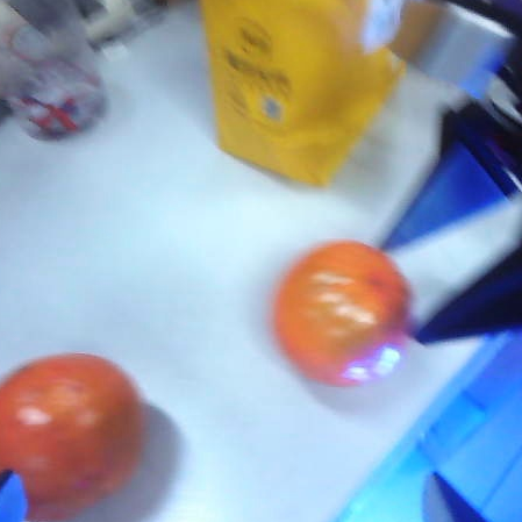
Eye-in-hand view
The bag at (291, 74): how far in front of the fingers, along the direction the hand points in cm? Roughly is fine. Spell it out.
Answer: twenty-six centimetres
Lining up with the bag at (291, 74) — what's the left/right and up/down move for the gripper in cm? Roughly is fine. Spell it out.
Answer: two centimetres to the right / three centimetres up
